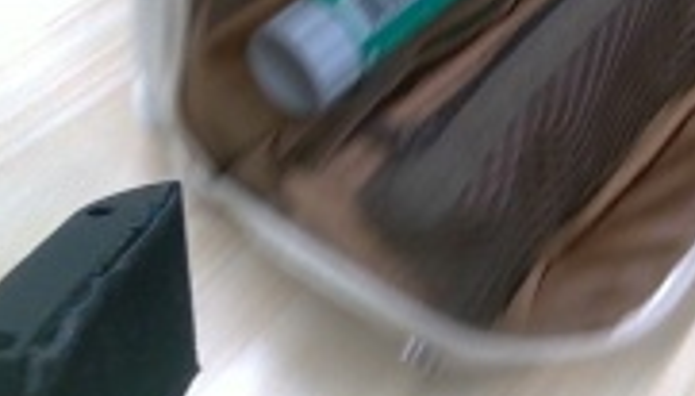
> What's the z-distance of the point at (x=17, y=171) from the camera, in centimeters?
around 20.6 centimeters
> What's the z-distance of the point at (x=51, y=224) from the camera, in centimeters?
around 19.9 centimeters
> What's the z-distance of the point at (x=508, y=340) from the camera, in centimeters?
around 15.6 centimeters
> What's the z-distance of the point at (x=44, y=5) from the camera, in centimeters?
around 23.5 centimeters
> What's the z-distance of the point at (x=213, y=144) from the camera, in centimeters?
around 16.7 centimeters
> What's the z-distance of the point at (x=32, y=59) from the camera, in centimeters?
around 22.5 centimeters
